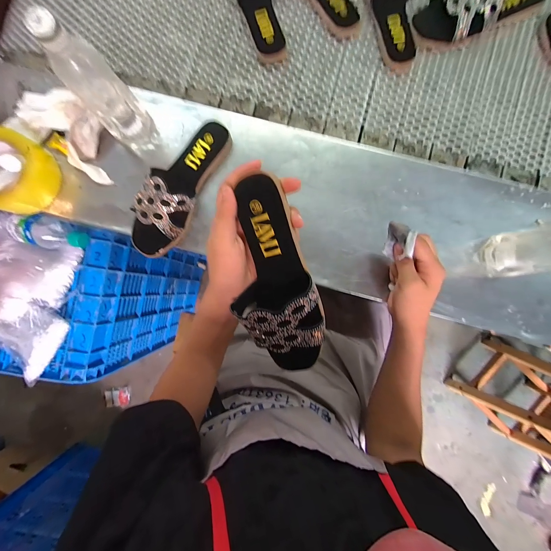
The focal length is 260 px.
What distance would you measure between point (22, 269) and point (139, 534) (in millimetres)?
574

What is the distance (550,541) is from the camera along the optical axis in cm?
102.8

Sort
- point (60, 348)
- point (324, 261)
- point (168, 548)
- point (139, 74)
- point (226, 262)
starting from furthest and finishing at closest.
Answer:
point (60, 348)
point (139, 74)
point (324, 261)
point (226, 262)
point (168, 548)

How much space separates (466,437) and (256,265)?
1336mm

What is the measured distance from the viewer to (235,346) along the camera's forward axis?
1.460ft

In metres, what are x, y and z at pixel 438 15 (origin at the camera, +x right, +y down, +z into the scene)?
(0.289, -0.462, 0.454)

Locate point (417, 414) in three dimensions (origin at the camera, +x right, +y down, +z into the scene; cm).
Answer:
(22.0, 21.5, 39.5)

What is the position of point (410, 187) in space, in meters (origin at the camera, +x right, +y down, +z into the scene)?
(0.225, -0.146, 0.425)

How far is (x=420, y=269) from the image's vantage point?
34.6cm

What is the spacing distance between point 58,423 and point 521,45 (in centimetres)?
198.8

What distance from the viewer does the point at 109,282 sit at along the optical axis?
55.6 centimetres

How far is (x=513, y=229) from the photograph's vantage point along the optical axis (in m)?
0.41

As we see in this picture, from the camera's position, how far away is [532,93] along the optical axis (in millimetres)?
464

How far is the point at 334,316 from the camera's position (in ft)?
1.69

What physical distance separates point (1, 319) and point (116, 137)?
42.8cm

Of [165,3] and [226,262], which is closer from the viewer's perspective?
[226,262]

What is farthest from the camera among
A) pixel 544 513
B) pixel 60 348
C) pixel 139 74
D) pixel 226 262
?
pixel 544 513

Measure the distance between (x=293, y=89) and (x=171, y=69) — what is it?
22.8 cm

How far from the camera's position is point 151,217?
15.11 inches

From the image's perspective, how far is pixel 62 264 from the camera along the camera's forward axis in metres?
0.52

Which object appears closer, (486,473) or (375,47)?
(375,47)

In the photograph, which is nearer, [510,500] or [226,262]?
[226,262]

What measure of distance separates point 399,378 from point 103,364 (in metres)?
0.60
